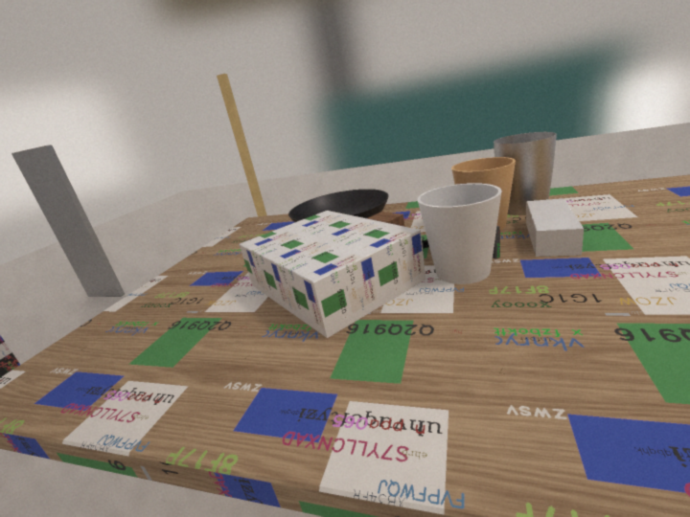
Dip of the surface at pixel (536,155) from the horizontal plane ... 88 degrees
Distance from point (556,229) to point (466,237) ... 12 cm
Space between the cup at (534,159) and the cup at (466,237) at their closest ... 15 cm
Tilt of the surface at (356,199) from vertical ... 37 degrees
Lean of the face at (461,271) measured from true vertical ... 8 degrees
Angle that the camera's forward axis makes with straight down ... 67 degrees
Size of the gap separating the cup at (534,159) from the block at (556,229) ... 3 cm
